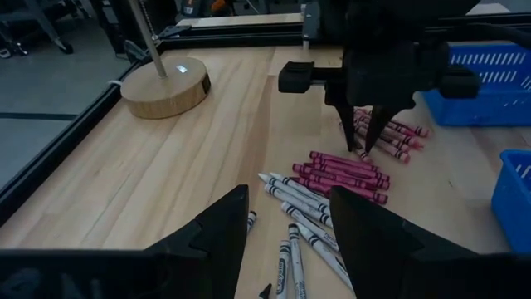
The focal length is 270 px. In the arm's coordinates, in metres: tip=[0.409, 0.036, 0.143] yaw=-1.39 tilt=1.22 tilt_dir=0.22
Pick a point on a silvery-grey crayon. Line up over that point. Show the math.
Silvery-grey crayon: at (292, 227)
Where the gripper would land: below the image
Gap right in the image ≈ 0.001 m
Gap up in the image ≈ 0.075 m
Image right, in the arm's axes = (cos(yaw), sin(yaw)) = (cos(-1.39), sin(-1.39)) = (0.180, -0.984)
Image up, in the arm's axes = (-sin(yaw), cos(yaw)) = (0.984, 0.180)
Move = gap right × image right + gap up × image up = 0.001 × (0.180, -0.984) + 0.075 × (0.984, 0.180) = (0.074, 0.013) m
Target = tip + move = (0.409, 0.036) + (0.074, 0.013) = (0.483, 0.049) m
Distance to move = √(0.074² + 0.013²) = 0.075 m
Lined up already (within 0.02 m)? 0.075 ≥ 0.02, so no
